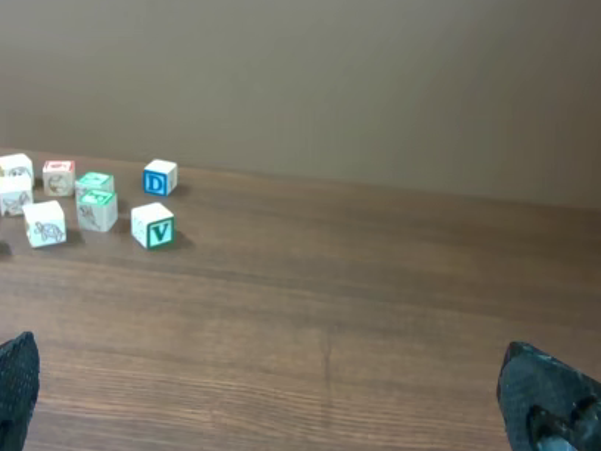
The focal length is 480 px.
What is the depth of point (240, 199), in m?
0.560
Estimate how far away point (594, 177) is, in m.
0.632
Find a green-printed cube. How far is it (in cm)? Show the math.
Location: (95, 202)
Edge pixels: (97, 190), (97, 230)
Span in pixels = 230 - 190 = 40 px
Actual span ≈ 3.9 cm
Distance from the camera = focal length × actual span / span in pixels = 480 × 3.9 / 40 = 46.8 cm
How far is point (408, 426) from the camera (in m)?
0.301
